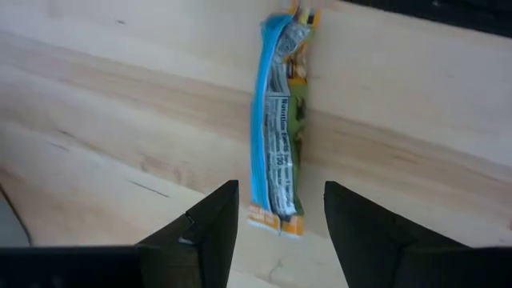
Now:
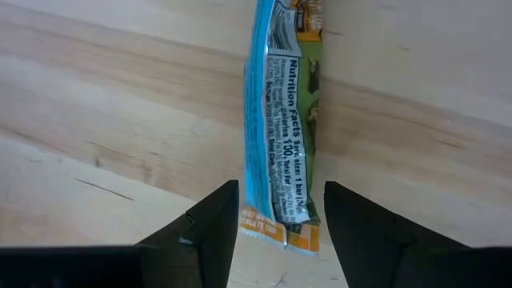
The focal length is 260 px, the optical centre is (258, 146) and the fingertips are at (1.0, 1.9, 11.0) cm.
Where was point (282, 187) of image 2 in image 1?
[276, 187]
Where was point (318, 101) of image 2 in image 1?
[303, 126]
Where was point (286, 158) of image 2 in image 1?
[279, 167]
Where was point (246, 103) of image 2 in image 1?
[251, 126]
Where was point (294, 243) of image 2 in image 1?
[285, 230]
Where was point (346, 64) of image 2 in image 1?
[325, 99]
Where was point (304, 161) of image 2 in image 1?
[291, 169]
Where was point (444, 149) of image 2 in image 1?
[402, 163]
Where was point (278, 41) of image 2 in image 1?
[273, 86]
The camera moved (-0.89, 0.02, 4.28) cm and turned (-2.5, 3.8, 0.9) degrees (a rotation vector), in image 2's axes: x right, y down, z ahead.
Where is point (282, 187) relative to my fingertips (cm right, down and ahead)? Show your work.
In image 1: (276, 187)
Lens distortion: small
Without the rotation = (276, 187) rotated by (2.5, -3.8, -0.9) degrees = (259, 175)
Parallax in x = 259 - 282 = -23 px
Pixels from centre = 259 - 258 = 1 px
Depth = (focal length * move right - pixels from centre * move ahead) / parallax = (260 * (-0.89) - 1 * 4.28) / (-23) = (-231.4 - 4.28) / (-23) = -235.68 / (-23) = 10.2 cm
Right of the camera = (x - centre x) * depth / focal length = (282 - 258) * 10.2 / 260 = 0.9 cm
Down from the camera = (y - centre y) * depth / focal length = (187 - 146) * 10.2 / 260 = 1.6 cm
From the fingertips = (right, down, depth) - fingertips = (0.9, 1.6, 10.2) - (1.0, 1.9, 11.0) = (-0.1, -0.3, -0.8) cm
Between the fingers? yes
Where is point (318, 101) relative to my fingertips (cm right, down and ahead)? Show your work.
In image 1: (303, 126)
Lens distortion: small
Without the rotation = (303, 126) rotated by (2.5, -3.8, -0.9) degrees = (285, 114)
Parallax in x = 285 - 318 = -33 px
Pixels from centre = 285 - 258 = 27 px
Depth = (focal length * move right - pixels from centre * move ahead) / parallax = (260 * (-0.89) - 27 * 4.28) / (-33) = (-231.4 - 115.56) / (-33) = -346.96 / (-33) = 10.5 cm
Right of the camera = (x - centre x) * depth / focal length = (318 - 258) * 10.5 / 260 = 2.4 cm
Down from the camera = (y - centre y) * depth / focal length = (101 - 146) * 10.5 / 260 = -1.8 cm
From the fingertips = (right, down, depth) - fingertips = (2.4, -1.8, 10.5) - (1.0, 1.9, 11.0) = (1.4, -3.7, -0.5) cm
Between the fingers? no
